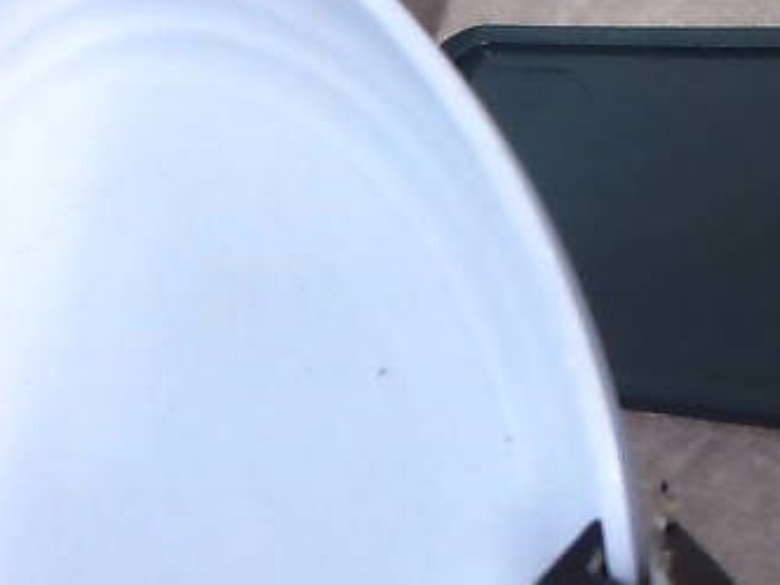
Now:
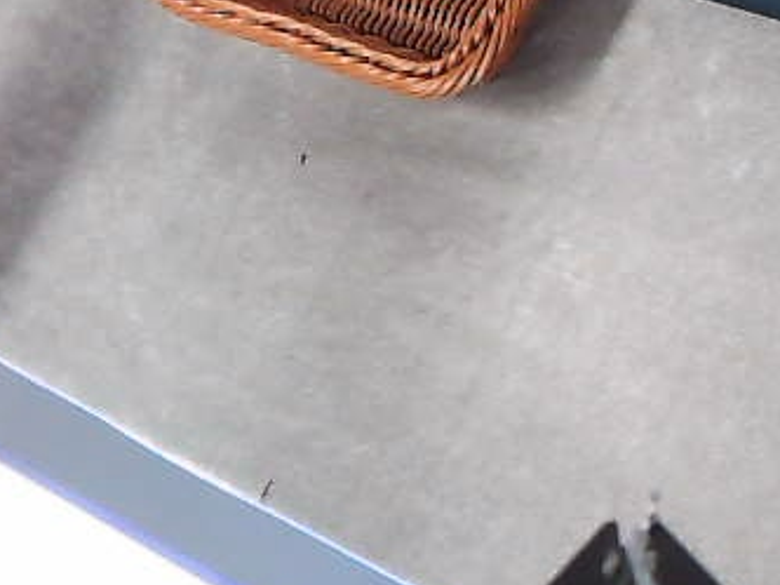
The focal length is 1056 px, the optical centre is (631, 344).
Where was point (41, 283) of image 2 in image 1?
out of view
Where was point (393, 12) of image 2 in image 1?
hidden
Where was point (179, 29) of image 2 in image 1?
out of view
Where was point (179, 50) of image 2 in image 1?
out of view
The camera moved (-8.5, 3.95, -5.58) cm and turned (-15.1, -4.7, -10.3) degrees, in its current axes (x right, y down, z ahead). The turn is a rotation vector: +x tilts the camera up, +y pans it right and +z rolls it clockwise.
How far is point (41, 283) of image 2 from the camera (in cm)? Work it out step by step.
Match in image 1: out of view, so can't triangulate
Estimated depth ≈ 54.0 cm
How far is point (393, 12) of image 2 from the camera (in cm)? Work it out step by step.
Match in image 1: hidden, so can't triangulate
Estimated depth ≈ 50.3 cm
